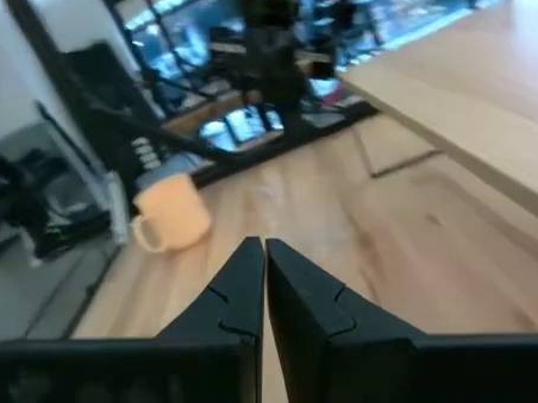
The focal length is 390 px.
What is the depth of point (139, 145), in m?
0.81
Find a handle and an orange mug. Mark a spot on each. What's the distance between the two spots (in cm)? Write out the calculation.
Handle: at (139, 219), depth: about 52.9 cm
Orange mug: at (174, 214), depth: about 54.0 cm
Offset in the image plane: about 4.6 cm
Depth offset = 54.0 - 52.9 = 1.1 cm
Straight-line distance = sqrt(offset in the image plane^2 + depth offset^2) = sqrt(4.6^2 + 1.1^2) = 4.7 cm
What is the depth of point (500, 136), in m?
0.17
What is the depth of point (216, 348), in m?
0.04
